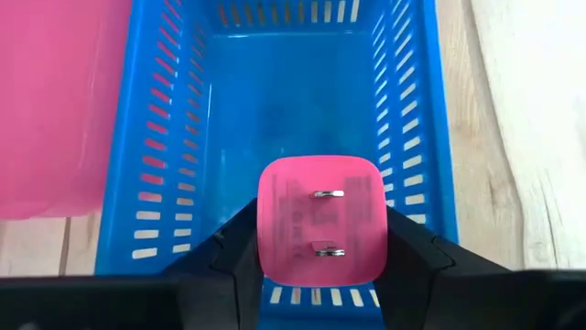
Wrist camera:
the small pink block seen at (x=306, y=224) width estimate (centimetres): 4
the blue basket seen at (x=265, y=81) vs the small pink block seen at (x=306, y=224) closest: small pink block
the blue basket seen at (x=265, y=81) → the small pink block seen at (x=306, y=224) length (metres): 0.10
